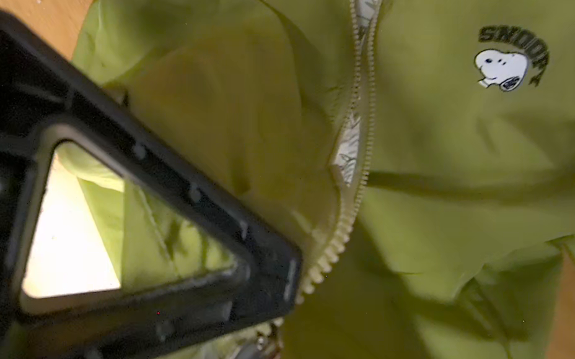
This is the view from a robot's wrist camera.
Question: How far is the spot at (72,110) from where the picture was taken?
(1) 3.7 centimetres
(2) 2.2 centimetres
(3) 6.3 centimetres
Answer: 3

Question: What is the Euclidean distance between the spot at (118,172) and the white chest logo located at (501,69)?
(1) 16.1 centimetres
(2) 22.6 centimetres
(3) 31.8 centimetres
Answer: 3

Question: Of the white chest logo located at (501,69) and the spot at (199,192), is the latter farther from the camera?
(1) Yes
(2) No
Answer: 2

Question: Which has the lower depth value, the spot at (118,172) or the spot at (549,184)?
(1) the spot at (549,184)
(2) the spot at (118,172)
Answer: 2

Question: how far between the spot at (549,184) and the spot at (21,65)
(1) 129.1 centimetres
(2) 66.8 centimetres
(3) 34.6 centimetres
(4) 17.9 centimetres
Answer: 3

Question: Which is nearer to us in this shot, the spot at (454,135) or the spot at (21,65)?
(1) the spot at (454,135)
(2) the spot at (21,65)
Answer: 2

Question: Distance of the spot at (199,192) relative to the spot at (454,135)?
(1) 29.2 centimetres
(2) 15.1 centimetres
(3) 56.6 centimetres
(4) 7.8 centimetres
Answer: 1

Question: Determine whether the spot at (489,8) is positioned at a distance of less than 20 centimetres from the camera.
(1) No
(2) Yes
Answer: 1

